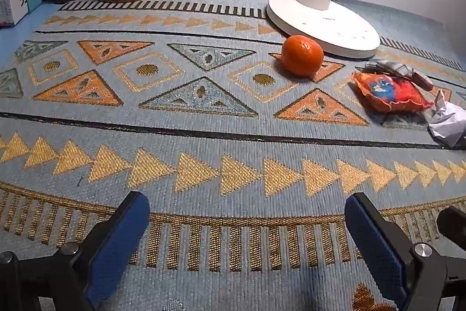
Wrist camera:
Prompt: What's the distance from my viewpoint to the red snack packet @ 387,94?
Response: The depth is 0.212 metres.

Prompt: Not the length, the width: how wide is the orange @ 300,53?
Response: 0.038 metres wide.

